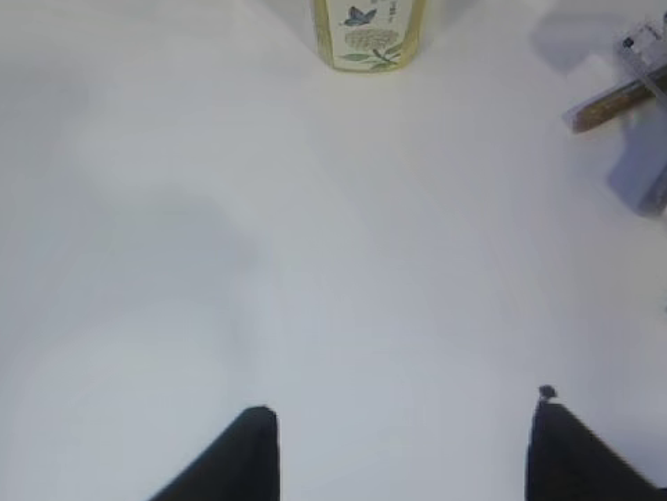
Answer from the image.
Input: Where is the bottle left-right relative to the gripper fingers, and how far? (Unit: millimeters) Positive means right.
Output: -14
